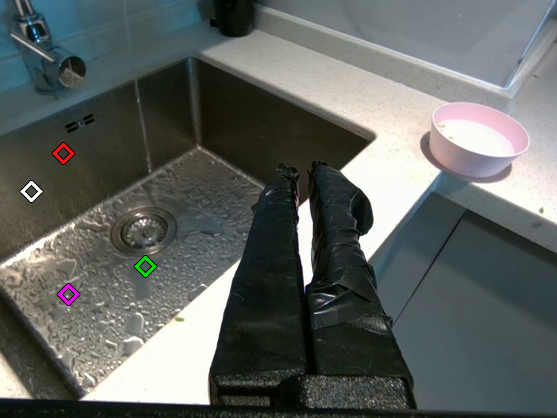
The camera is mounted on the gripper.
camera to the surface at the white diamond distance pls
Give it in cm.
About 56.9 cm.
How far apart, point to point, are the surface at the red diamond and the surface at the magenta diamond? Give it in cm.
Roughly 22.4 cm.
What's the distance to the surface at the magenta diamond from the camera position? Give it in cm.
Approximately 56.3 cm.
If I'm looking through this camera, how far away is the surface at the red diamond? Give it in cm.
It's about 58.7 cm away.
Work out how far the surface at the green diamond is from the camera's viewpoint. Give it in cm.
Maybe 61.5 cm.
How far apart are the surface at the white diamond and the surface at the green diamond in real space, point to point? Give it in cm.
Just about 21.1 cm.
